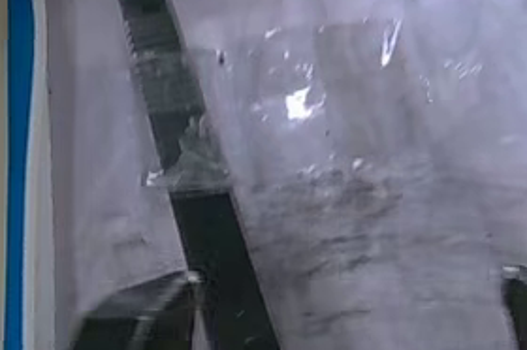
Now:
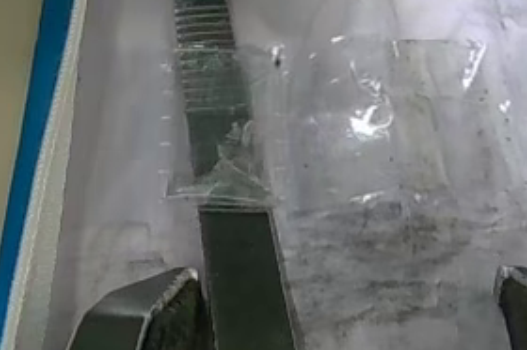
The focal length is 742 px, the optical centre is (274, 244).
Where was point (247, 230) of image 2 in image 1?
[213, 209]
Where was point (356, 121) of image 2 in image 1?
[295, 103]
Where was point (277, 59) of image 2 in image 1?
[220, 57]
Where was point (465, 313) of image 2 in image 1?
[404, 256]
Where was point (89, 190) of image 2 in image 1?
[75, 194]
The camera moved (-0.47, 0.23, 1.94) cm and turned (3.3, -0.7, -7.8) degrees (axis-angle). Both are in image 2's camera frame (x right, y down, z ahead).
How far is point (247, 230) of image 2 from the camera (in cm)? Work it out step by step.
In image 1: (213, 209)
Lens distortion: small
Corrected for the turn = (213, 209) rotated by (-3.3, 0.7, 7.8) degrees = (225, 244)
Parallax in x = 225 − 247 = -22 px
Pixels from centre = 225 − 274 = -49 px
Depth = (focal length × move right − pixels from centre × move ahead) / parallax = (742 × (-0.47) − (-49) × 1.94) / (-22) = (-348.74 − (-95.06)) / (-22) = -253.68 / (-22) = 11.5 cm
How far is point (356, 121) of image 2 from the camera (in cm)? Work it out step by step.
In image 1: (295, 103)
Lens distortion: small
Corrected for the turn = (295, 103) rotated by (-3.3, 0.7, 7.8) degrees = (320, 151)
Parallax in x = 320 − 356 = -36 px
Pixels from centre = 320 − 274 = 46 px
Depth = (focal length × move right − pixels from centre × move ahead) / parallax = (742 × (-0.47) − 46 × 1.94) / (-36) = (-348.74 − 89.24) / (-36) = -437.98 / (-36) = 12.2 cm
